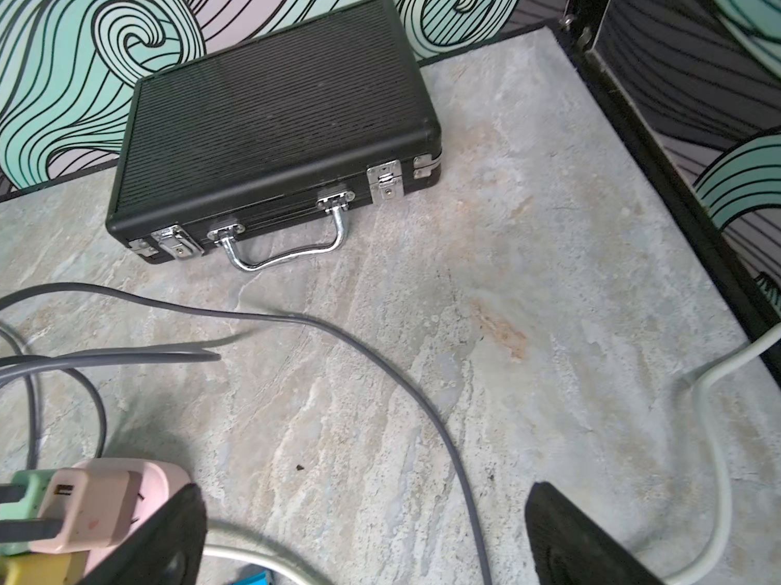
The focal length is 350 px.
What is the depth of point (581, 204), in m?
0.308
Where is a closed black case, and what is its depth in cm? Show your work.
Position in the image: (276, 122)
Endpoints: (108, 210), (429, 96)
Size in pixels = √((429 - 108)² + (210 - 96)²) = 341 px
True size ≈ 29.6 cm
Depth = focal length × true size / size in pixels = 350 × 29.6 / 341 = 30.4 cm
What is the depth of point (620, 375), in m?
0.249
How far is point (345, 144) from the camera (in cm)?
29.2
